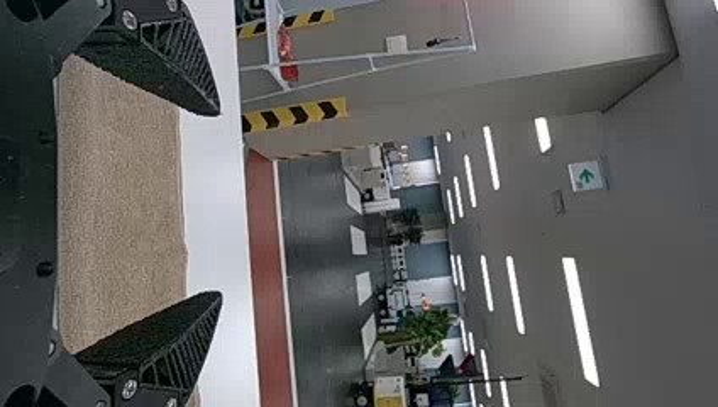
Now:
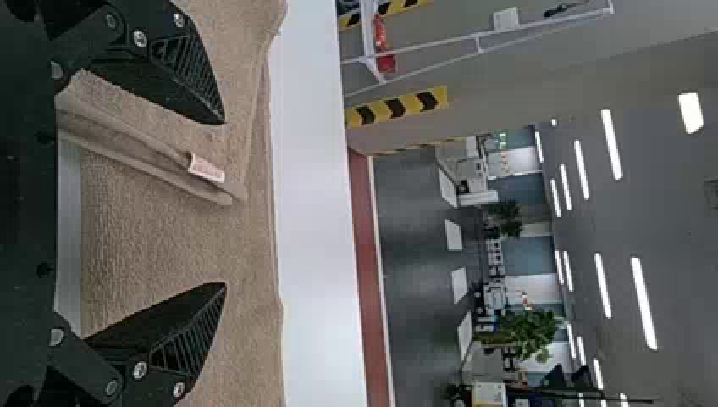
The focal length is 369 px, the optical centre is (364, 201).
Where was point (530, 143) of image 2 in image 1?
[430, 156]
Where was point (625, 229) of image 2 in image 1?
[503, 233]
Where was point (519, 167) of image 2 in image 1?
[419, 178]
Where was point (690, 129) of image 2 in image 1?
[543, 148]
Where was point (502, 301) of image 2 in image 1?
[403, 302]
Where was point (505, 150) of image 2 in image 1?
[407, 161]
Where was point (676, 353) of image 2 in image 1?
[539, 336]
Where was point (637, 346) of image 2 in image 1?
[511, 334]
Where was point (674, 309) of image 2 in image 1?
[536, 298]
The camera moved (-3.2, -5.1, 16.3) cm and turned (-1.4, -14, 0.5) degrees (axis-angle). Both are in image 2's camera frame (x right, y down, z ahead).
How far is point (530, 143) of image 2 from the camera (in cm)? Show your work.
In image 1: (430, 156)
Lens distortion: small
Without the rotation = (430, 156) rotated by (1.4, 14, -0.5) degrees = (529, 142)
Parallax in x = 529 - 530 = -1 px, too small to triangulate
Estimated depth ≈ 967.7 cm
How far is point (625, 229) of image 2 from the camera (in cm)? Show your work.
In image 1: (503, 233)
Lens distortion: small
Without the rotation = (503, 233) rotated by (1.4, 14, -0.5) degrees = (619, 226)
Parallax in x = 619 - 625 = -6 px, too small to triangulate
Estimated depth ≈ 565.5 cm
